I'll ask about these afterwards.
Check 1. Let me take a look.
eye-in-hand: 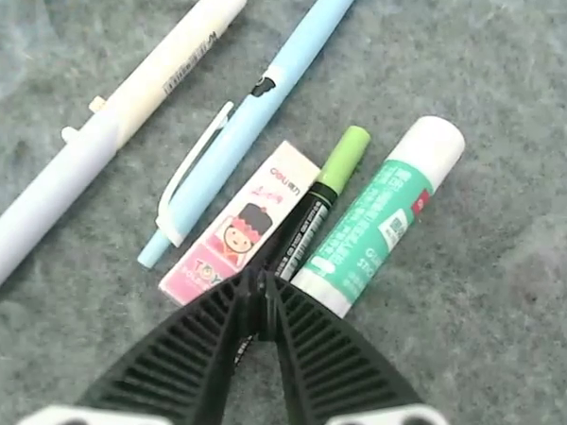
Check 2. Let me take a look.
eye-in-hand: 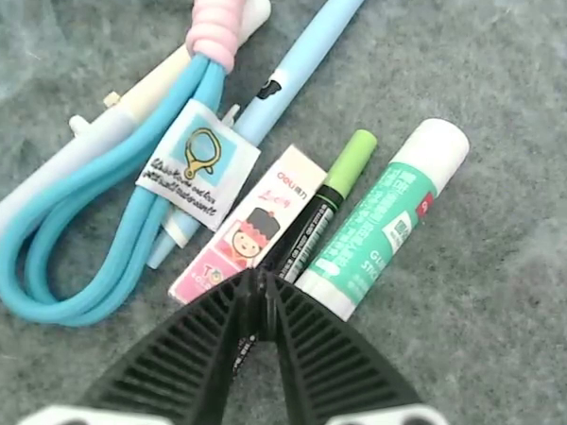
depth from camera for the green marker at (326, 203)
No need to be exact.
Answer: Approx. 141 mm.
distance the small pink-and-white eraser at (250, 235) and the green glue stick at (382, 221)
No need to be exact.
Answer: Approx. 41 mm.
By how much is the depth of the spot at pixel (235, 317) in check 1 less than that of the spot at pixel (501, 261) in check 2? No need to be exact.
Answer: 47 mm.
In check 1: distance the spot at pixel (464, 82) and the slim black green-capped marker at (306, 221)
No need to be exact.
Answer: Approx. 86 mm.
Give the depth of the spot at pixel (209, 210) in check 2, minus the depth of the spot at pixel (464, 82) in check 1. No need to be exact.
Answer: -37 mm.
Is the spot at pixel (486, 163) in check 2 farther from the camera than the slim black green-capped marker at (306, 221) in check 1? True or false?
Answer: True.
